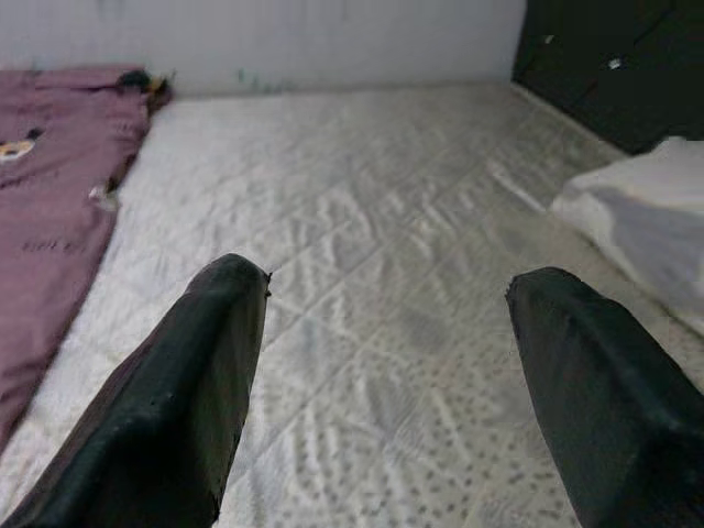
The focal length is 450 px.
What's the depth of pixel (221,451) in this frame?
Roughly 0.075 m from the viewpoint.
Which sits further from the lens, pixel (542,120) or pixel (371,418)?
Farther: pixel (542,120)
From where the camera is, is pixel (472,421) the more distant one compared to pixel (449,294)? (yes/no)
No.
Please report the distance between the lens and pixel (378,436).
About 0.485 m from the camera.
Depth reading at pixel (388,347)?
0.585 m, roughly.
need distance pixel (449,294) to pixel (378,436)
My estimate is 0.255 m.
